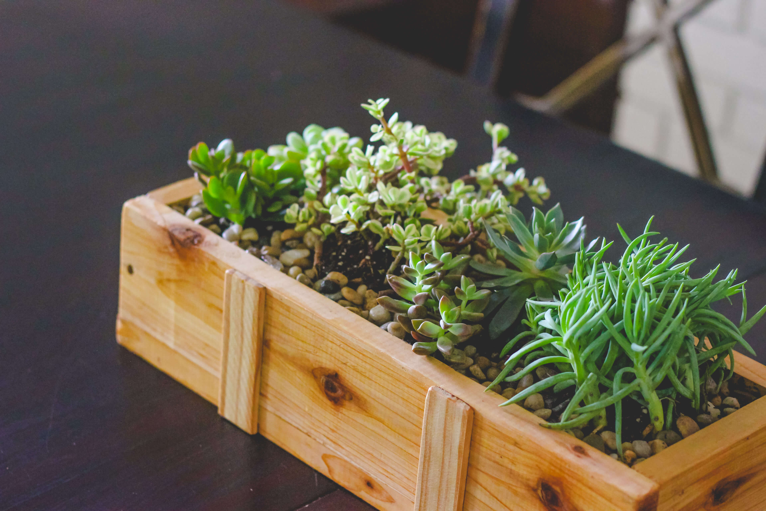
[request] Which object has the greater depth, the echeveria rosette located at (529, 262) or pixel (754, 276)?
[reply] Pixel (754, 276) is the more distant one.
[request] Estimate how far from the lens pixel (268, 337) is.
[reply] Roughly 706 mm from the viewpoint.
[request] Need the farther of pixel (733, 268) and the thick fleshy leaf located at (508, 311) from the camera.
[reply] Pixel (733, 268) is the more distant one.
